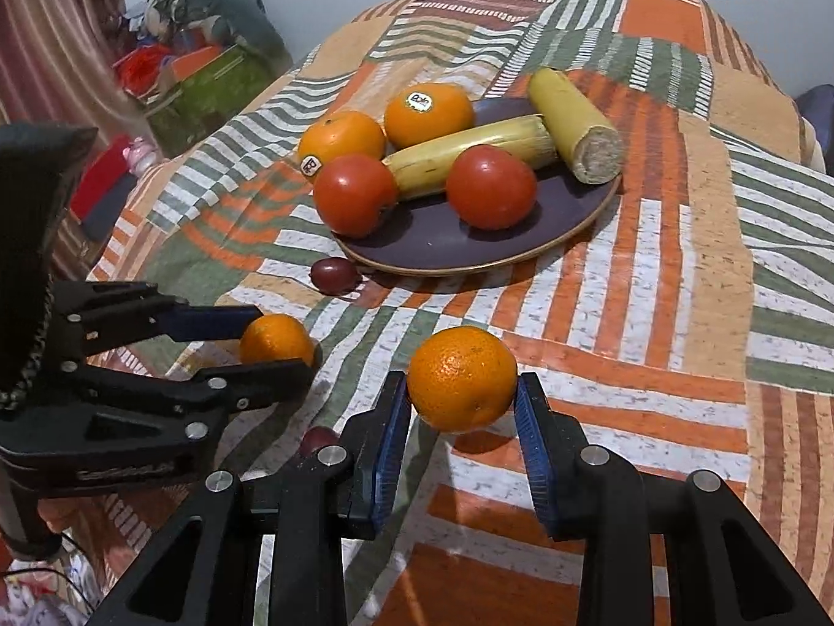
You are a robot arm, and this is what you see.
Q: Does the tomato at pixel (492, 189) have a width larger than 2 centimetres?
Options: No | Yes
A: Yes
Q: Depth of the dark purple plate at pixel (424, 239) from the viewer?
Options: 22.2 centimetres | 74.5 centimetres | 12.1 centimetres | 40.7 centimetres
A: 22.2 centimetres
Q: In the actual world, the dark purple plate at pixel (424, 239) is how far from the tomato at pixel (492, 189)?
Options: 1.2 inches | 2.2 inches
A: 2.2 inches
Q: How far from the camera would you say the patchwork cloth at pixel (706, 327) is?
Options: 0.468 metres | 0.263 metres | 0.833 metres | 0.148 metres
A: 0.148 metres
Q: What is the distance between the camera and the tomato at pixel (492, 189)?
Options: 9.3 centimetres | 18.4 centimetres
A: 18.4 centimetres
